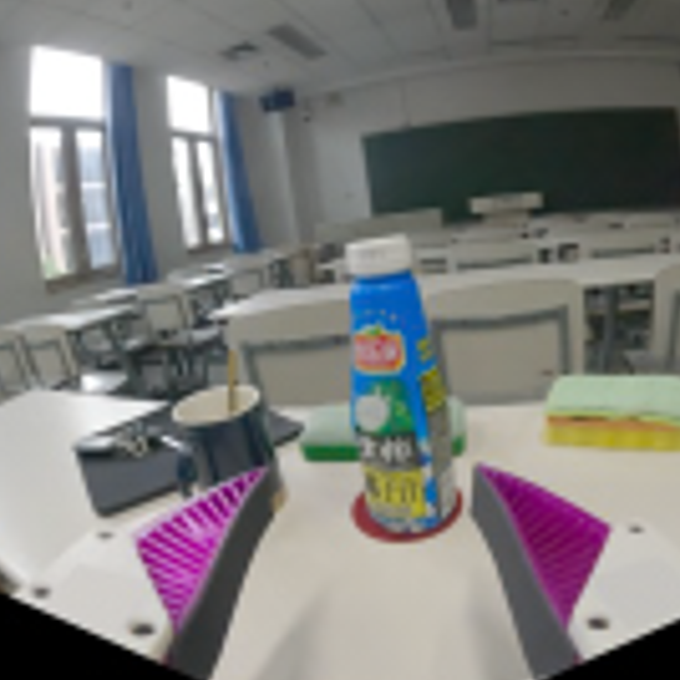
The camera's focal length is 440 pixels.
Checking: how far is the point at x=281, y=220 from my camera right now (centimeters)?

Roughly 643.4 centimeters from the viewpoint.

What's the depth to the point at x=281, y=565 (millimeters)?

Maybe 292 millimeters.

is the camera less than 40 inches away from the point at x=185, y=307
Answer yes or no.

no

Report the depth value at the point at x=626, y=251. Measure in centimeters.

Roughly 178.3 centimeters.

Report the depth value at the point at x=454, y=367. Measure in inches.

About 43.5 inches from the camera.

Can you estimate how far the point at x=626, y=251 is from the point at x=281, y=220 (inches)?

Around 210.5 inches.

